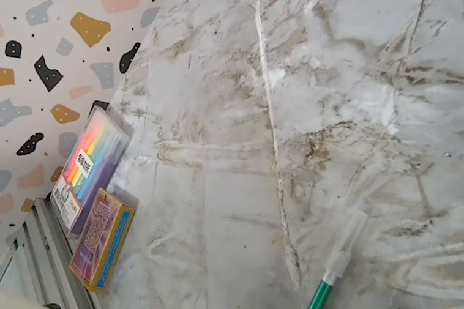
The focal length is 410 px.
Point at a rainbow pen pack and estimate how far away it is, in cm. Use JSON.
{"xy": [104, 141], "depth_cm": 50.8}
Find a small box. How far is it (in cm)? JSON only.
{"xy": [108, 218], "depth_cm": 43.9}
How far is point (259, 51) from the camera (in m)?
0.381
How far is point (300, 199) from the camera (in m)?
0.299
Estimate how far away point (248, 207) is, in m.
0.331
